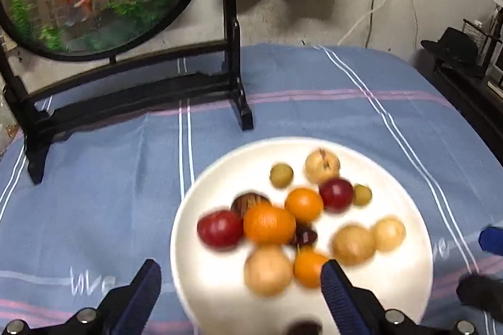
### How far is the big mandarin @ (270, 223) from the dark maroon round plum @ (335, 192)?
3.3 inches

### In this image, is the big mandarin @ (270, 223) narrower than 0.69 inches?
no

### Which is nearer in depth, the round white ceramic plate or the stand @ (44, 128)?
the round white ceramic plate

